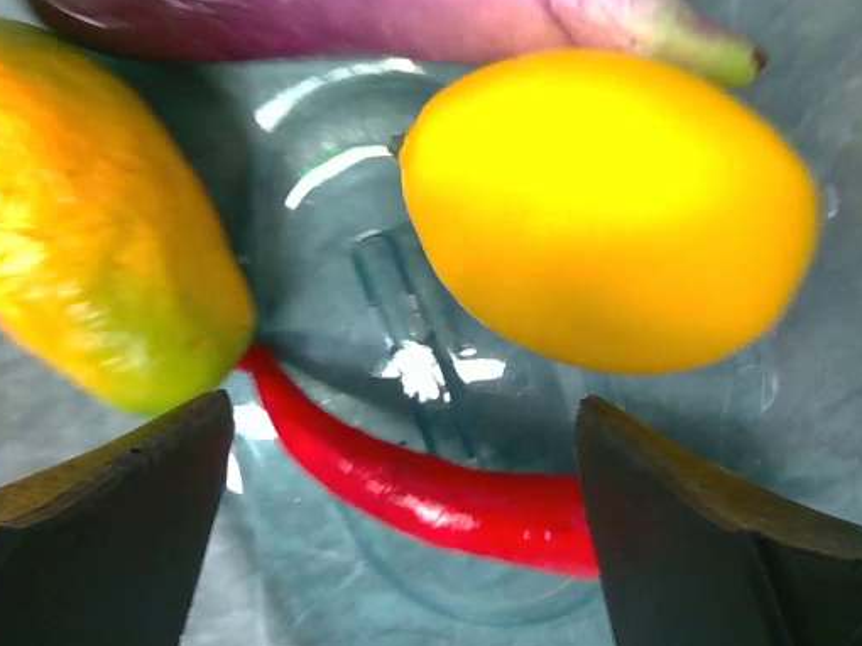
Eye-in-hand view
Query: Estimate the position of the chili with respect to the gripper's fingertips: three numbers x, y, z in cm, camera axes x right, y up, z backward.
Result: (2.9, -3.0, -1.9)
